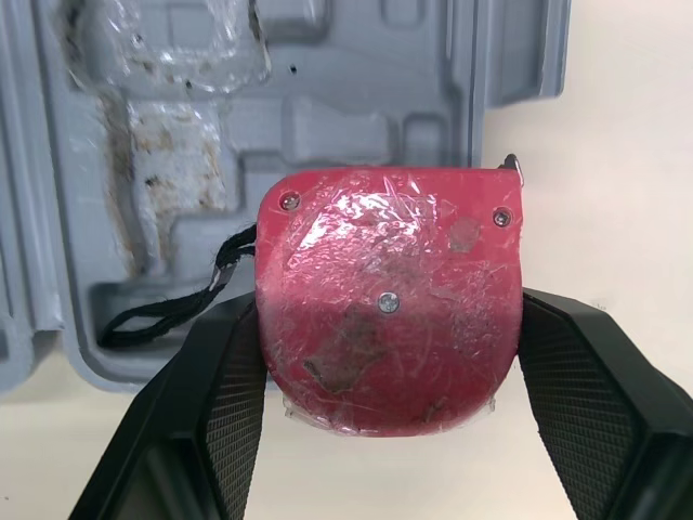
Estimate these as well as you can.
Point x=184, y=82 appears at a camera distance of 5.0 inches.
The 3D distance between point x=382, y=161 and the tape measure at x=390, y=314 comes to 2.4 inches.
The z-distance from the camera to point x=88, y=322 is 5.1 inches.
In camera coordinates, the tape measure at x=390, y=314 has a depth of 3.4 inches.
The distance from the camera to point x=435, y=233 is 3.5 inches.
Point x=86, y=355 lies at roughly 5.0 inches from the camera.
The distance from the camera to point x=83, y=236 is 4.9 inches.
